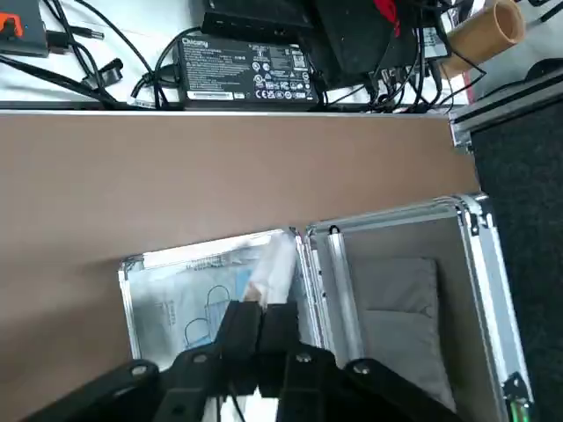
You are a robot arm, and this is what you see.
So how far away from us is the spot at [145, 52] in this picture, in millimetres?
406 mm
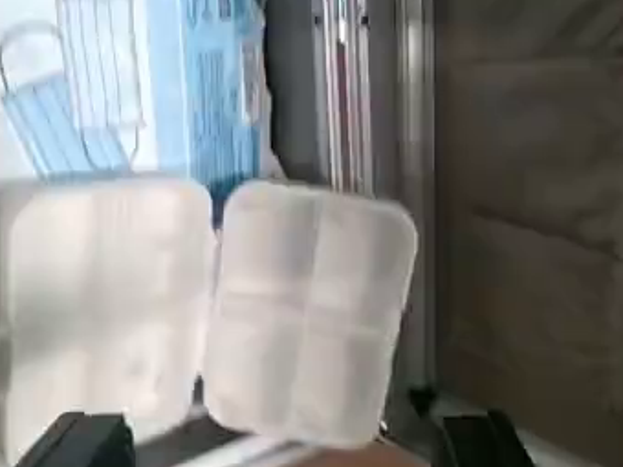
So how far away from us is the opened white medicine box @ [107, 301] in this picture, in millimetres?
275 mm
